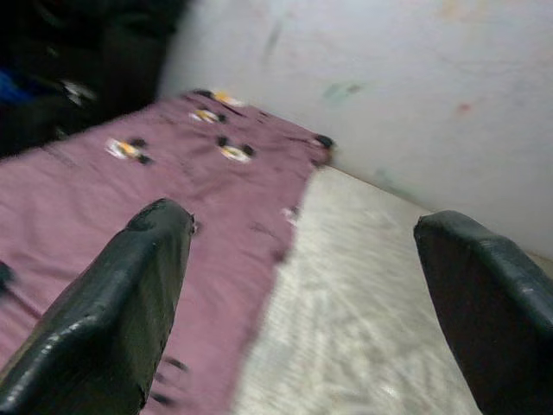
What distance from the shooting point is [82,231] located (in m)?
0.620

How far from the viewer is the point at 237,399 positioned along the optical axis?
1.579 feet

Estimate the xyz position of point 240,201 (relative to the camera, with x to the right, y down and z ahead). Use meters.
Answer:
(-0.090, -0.008, 0.875)

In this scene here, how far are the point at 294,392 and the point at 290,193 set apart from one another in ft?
1.943

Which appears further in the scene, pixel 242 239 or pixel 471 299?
pixel 242 239

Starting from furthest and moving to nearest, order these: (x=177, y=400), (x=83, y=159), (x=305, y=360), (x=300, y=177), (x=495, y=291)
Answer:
1. (x=300, y=177)
2. (x=83, y=159)
3. (x=305, y=360)
4. (x=177, y=400)
5. (x=495, y=291)

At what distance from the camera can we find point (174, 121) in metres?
1.127

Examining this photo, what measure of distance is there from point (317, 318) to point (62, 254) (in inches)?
17.81

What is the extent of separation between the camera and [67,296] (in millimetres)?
58

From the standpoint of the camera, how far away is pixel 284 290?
697 mm

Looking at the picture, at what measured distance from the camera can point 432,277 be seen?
9.6 cm

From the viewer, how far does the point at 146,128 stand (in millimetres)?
1031

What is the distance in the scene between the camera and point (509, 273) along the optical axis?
0.066 m

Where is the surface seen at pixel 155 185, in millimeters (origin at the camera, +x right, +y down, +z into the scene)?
(-282, -46, 815)

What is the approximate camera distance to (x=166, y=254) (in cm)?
7.7

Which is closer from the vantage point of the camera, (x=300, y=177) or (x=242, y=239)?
(x=242, y=239)

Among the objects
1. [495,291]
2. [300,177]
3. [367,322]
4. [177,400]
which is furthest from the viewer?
[300,177]

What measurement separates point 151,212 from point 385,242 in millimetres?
1001

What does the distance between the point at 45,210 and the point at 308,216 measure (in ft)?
2.013

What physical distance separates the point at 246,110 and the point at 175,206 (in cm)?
130.9

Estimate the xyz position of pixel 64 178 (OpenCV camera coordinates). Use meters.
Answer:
(-0.445, -0.056, 0.735)

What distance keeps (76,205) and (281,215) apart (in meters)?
0.448

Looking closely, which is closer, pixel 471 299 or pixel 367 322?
pixel 471 299
